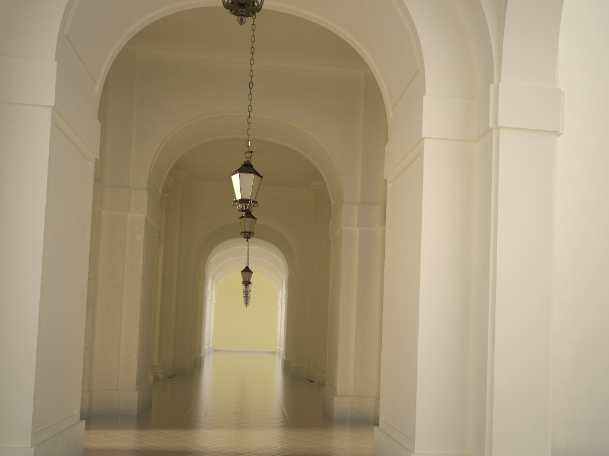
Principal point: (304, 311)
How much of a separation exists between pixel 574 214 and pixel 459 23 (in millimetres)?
3040

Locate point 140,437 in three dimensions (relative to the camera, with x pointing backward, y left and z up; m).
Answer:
(-7.33, 2.31, -1.78)

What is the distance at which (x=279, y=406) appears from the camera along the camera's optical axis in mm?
10968

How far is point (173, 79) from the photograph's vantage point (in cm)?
949

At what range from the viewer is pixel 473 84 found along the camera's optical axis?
17.5 feet

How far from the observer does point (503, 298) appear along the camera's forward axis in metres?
4.87

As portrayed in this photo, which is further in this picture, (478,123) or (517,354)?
(478,123)

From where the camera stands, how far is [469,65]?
17.5 feet

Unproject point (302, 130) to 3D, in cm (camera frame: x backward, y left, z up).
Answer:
(-997, 4, 345)

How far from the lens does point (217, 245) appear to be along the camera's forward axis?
22562mm

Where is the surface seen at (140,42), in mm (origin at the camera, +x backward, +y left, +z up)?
(-9219, 2900, 4760)

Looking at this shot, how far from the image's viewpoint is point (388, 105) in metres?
6.58

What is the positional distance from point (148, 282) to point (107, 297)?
979 millimetres

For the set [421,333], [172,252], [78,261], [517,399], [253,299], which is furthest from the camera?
[253,299]

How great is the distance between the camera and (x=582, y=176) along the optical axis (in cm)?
695

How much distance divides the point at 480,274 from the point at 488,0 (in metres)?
2.64

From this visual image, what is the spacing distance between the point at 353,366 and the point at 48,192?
6.18 meters

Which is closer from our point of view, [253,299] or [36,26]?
[36,26]

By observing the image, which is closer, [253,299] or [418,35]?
[418,35]

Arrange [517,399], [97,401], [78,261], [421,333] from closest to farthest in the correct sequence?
[517,399]
[421,333]
[78,261]
[97,401]

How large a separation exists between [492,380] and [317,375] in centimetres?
1181

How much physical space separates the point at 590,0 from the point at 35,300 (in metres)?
7.90

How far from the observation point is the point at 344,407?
9.55m
